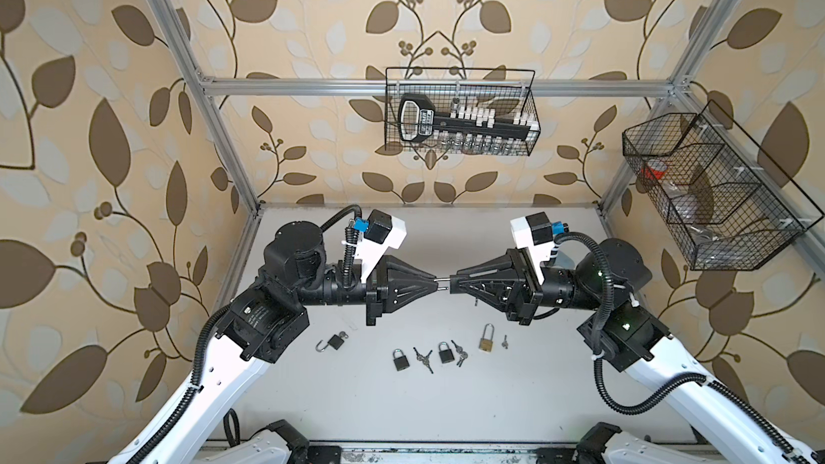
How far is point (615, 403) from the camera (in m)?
0.470
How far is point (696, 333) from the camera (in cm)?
87.7
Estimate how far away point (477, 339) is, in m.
0.931
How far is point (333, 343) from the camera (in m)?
0.930
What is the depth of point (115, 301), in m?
0.686
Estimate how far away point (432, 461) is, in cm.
76.1
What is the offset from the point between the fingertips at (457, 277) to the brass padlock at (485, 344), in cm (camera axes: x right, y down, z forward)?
12.3, 20.3, 39.6
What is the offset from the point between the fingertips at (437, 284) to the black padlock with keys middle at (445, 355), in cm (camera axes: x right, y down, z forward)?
5.1, 21.5, 38.0
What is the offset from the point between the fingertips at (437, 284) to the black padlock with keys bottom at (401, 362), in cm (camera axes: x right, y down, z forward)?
-5.6, 22.9, 36.7
